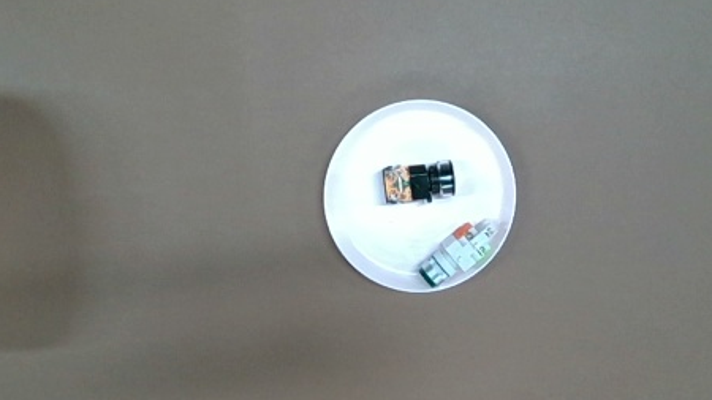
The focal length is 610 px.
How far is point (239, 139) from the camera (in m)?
0.59
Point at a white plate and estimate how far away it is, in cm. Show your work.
Location: (385, 241)
Edge pixels: (420, 100), (420, 291)
Apparent span = 291 - 100 = 191 px
True span ≈ 18.4 cm
Distance = focal length · true span / apparent span = 610 · 18.4 / 191 = 58.8 cm
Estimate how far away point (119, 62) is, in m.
0.58
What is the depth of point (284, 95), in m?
0.59
